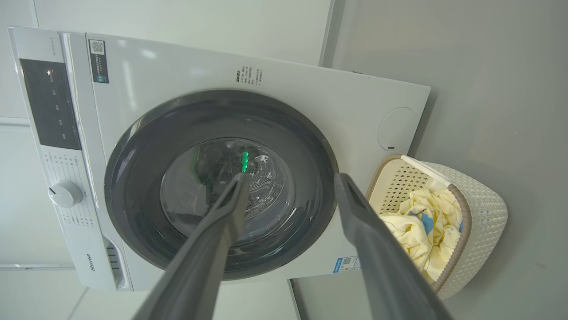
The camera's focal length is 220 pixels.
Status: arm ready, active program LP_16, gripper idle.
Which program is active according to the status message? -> LP_16
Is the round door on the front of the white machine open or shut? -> It is shut
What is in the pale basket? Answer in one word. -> Laundry
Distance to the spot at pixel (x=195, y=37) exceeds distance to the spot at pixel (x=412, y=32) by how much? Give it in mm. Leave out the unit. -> 285
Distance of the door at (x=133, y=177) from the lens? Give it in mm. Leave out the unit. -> 402
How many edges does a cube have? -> Twelve edges
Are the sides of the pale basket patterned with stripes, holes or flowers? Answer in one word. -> Holes
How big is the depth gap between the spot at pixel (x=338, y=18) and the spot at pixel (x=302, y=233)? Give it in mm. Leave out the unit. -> 418
